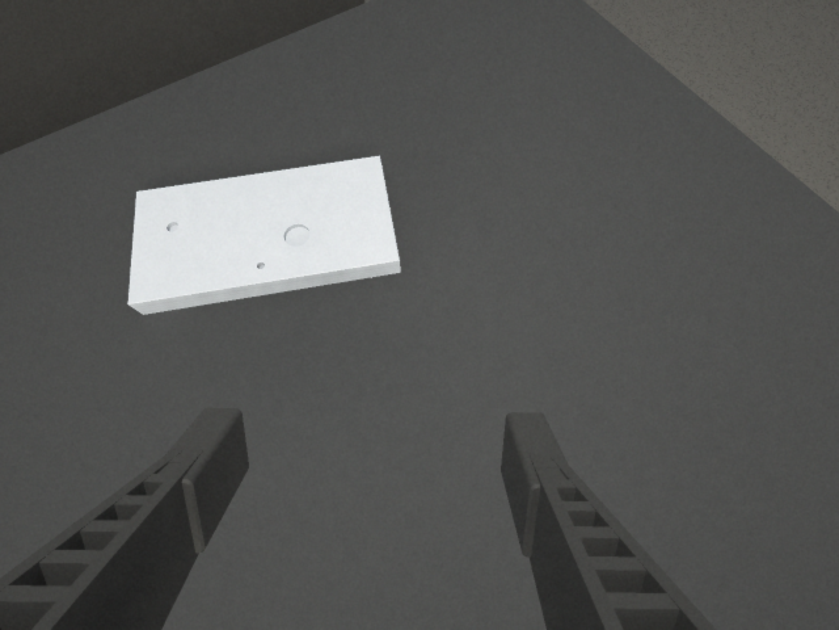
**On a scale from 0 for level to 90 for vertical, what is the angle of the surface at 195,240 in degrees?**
0 degrees

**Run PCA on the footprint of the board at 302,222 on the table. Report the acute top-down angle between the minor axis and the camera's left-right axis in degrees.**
81 degrees

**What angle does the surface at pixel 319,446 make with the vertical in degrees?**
90 degrees

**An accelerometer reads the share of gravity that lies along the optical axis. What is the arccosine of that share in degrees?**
23 degrees

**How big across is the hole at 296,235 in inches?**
0.6 in

